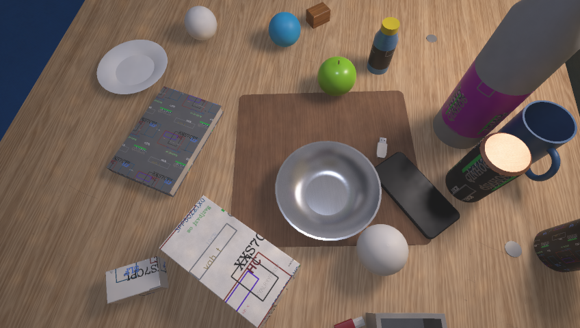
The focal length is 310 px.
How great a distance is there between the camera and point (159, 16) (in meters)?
0.724

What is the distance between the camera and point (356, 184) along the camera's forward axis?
0.525 m

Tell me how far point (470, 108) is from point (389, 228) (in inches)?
8.65

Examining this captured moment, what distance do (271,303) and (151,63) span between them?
0.537 m

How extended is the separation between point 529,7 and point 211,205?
1.514 feet

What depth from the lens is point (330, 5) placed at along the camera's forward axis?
2.364ft

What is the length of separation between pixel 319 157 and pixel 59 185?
0.460 meters

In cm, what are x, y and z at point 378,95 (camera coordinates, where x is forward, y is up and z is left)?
(61.0, 13.3, -17.2)

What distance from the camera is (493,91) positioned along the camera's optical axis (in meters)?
0.426

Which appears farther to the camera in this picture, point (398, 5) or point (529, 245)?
point (398, 5)

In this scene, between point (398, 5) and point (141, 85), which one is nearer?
point (141, 85)

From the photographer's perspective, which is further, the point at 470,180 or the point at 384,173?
the point at 384,173

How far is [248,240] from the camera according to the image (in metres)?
0.437

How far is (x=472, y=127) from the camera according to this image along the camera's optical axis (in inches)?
19.59

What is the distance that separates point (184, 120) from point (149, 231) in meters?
0.205

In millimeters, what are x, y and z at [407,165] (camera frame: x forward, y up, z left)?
(537, -3, -202)

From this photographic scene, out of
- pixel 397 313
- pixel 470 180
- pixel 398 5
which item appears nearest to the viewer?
pixel 397 313

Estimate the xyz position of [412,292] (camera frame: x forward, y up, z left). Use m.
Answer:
(0.464, -0.190, -0.181)

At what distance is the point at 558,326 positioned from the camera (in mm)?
440

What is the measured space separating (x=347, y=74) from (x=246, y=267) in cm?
36.5

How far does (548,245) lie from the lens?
452 millimetres

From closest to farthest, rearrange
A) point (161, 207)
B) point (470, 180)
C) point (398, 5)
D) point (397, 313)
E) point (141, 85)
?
point (397, 313)
point (470, 180)
point (161, 207)
point (141, 85)
point (398, 5)

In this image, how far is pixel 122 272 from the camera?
45.9 centimetres
